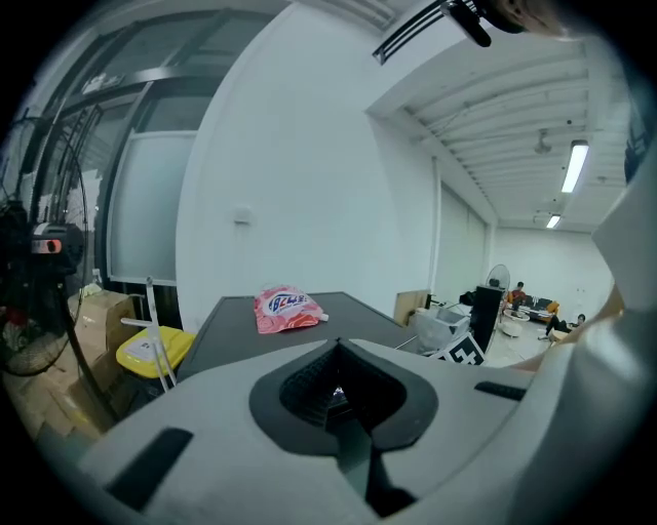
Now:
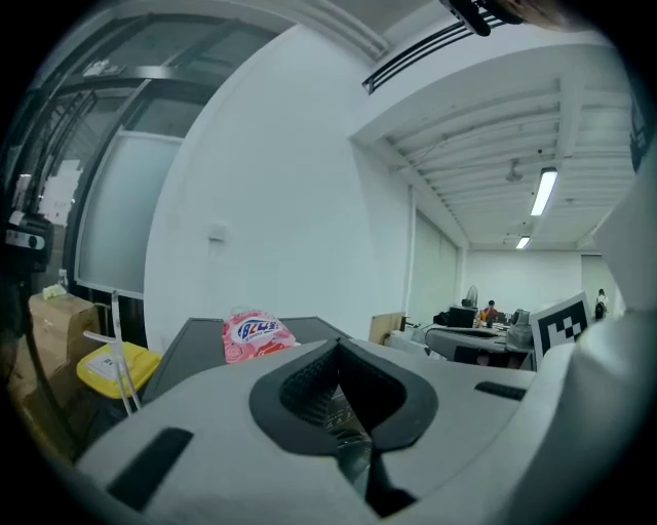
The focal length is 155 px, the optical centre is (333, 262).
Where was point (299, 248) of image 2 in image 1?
[322, 226]
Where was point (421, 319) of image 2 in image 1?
[447, 297]
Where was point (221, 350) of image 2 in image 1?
[253, 322]
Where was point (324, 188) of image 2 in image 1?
[344, 163]
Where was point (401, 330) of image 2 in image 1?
[426, 308]
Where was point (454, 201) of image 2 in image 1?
[481, 173]
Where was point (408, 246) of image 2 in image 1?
[433, 221]
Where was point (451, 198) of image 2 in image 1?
[477, 170]
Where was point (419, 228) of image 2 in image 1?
[445, 202]
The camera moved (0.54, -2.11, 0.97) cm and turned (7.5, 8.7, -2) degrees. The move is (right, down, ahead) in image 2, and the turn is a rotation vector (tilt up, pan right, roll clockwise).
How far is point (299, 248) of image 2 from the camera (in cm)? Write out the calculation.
Match in image 1: (322, 226)
Lens distortion: small
Corrected for the turn = (322, 226) rotated by (-7.5, -8.7, 2) degrees = (299, 246)
Parallax in y = 246 - 248 = -2 px, too small to triangulate
Depth ~ 101.0 cm
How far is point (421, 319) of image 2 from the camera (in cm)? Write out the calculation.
Match in image 1: (447, 297)
Lens distortion: too large to triangulate
Depth ~ 252.2 cm
